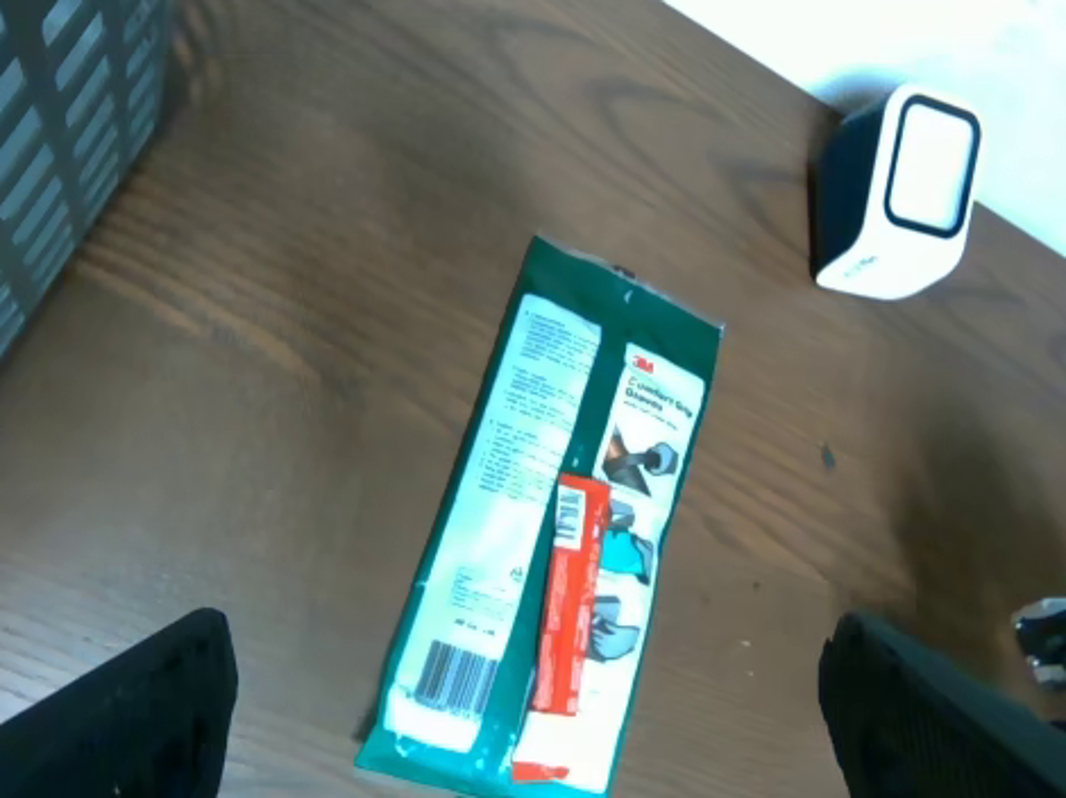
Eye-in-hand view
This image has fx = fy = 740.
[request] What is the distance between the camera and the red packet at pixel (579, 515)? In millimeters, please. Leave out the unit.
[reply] 404
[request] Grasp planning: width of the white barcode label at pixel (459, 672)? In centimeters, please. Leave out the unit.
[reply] 3.6
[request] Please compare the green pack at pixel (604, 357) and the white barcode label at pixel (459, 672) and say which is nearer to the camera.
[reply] white barcode label
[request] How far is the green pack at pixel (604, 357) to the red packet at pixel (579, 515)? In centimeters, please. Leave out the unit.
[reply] 9.5
